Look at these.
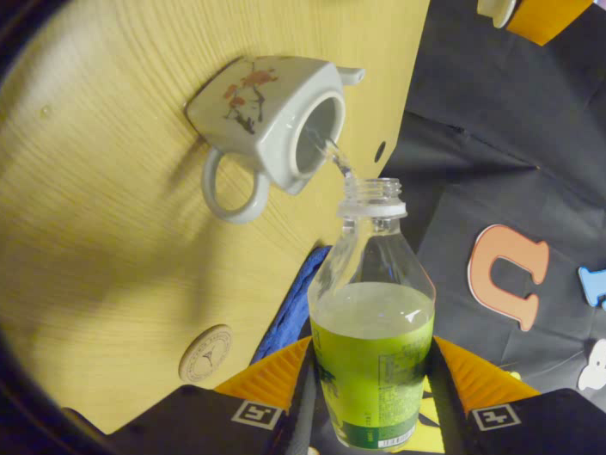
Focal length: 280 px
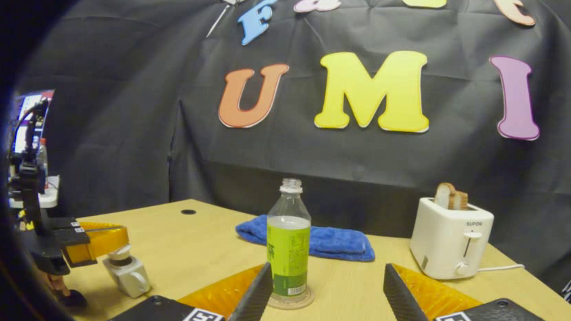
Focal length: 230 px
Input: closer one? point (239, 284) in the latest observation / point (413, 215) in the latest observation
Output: Point (239, 284) in the latest observation is nearer.
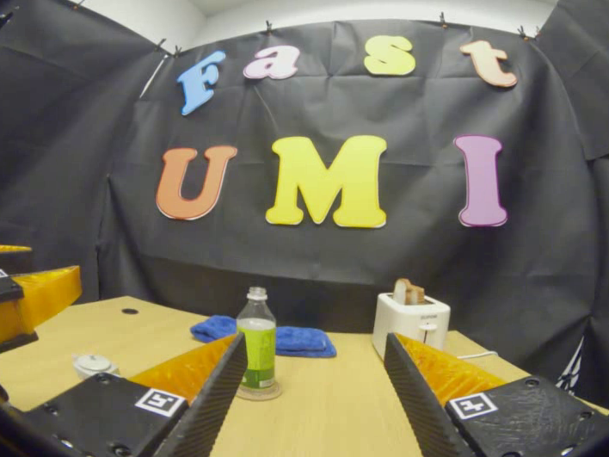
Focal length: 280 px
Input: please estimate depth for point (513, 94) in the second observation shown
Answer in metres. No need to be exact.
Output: Depth: 0.33 metres.
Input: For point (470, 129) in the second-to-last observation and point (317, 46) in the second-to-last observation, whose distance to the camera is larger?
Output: Point (317, 46) in the second-to-last observation, it's more distant.
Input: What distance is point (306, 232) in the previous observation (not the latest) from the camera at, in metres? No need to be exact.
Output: Its depth is about 0.28 metres.
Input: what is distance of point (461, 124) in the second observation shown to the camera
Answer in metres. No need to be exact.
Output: Point (461, 124) in the second observation shown sits about 0.45 metres away.
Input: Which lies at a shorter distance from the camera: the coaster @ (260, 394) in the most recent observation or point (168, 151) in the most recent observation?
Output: the coaster @ (260, 394) in the most recent observation
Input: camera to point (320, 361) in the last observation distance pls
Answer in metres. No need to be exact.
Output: Close to 0.55 metres.
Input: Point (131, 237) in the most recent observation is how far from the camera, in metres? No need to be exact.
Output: About 0.96 metres from the camera.
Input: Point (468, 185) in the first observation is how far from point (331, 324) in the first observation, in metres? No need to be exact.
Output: Approximately 0.84 metres.
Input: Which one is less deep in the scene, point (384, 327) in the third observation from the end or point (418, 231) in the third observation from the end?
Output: Going with point (384, 327) in the third observation from the end.
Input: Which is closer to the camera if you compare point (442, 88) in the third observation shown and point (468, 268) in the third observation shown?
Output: Point (468, 268) in the third observation shown, it seems.
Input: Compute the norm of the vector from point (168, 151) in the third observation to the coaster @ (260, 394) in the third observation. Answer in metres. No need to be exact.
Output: About 1.05 metres, straight-line.
